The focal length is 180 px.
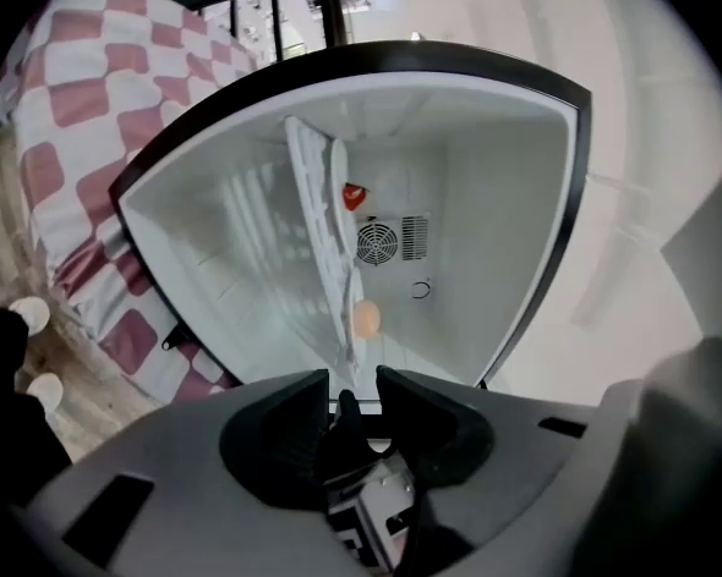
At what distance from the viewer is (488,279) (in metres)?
0.197

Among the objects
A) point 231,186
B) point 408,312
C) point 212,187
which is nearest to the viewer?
point 212,187

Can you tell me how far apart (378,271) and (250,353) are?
0.960 feet

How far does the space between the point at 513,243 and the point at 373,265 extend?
0.240m

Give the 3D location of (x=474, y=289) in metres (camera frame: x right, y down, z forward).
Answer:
(0.157, 0.002, 0.233)

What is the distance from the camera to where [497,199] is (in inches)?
6.13

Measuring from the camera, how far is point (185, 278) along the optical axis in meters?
0.188

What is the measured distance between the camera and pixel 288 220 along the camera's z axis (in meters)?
0.308

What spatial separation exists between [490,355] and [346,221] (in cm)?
25.5

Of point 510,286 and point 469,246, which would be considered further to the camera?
point 469,246

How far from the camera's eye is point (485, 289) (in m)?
0.207

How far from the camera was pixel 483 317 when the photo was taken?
0.215m

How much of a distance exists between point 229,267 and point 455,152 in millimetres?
396

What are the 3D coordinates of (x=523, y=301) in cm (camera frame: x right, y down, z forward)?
(15.5, 1.3, 14.5)

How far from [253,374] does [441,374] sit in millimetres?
339

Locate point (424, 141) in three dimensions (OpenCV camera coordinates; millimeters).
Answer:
(94, -217, 220)

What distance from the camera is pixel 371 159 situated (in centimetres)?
24.3

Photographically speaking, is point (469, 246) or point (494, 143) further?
point (469, 246)

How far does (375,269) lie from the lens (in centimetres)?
35.9

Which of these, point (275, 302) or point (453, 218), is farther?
point (275, 302)

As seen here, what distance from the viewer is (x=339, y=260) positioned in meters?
0.204

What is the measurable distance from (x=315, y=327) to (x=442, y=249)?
0.318 m

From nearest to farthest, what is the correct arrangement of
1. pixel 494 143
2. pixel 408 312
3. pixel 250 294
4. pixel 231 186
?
pixel 494 143
pixel 231 186
pixel 250 294
pixel 408 312
